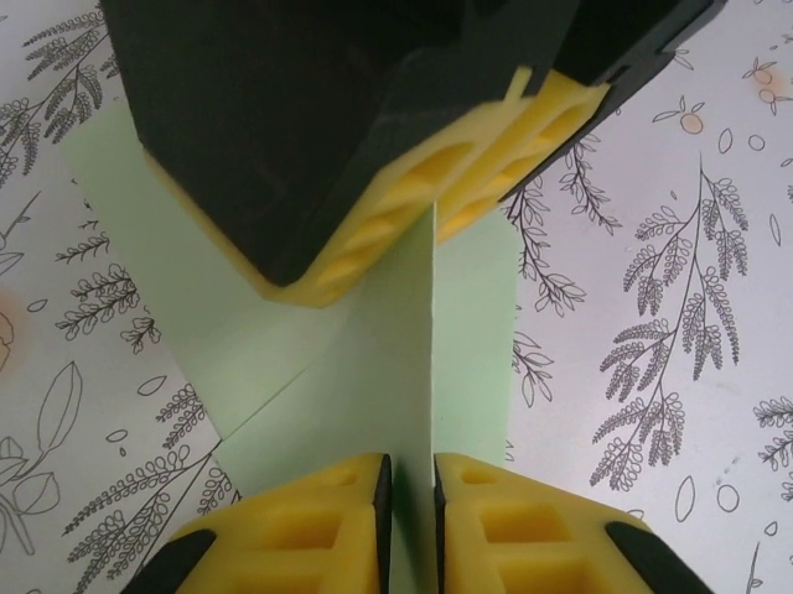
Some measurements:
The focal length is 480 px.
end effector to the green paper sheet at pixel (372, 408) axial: 1.8 cm
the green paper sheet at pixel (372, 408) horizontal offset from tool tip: left 0.8 cm
